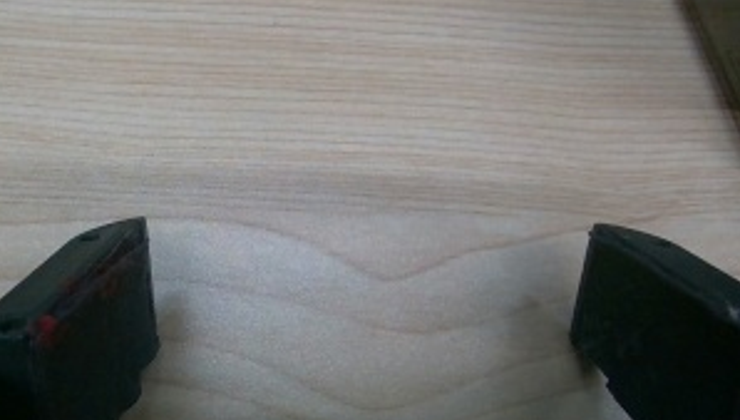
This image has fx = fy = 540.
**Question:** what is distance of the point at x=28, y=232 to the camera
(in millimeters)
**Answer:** I'd say 130 mm.

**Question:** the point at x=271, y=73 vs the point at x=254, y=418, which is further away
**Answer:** The point at x=271, y=73 is more distant.

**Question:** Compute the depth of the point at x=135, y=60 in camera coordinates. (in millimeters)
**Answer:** The camera is 159 mm from the point at x=135, y=60.

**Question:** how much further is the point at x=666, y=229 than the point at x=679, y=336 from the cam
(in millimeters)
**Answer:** About 83 mm.

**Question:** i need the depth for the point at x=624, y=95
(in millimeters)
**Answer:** Approximately 186 mm.

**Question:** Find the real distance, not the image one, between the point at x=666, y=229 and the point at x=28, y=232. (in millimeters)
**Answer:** My estimate is 178 mm.

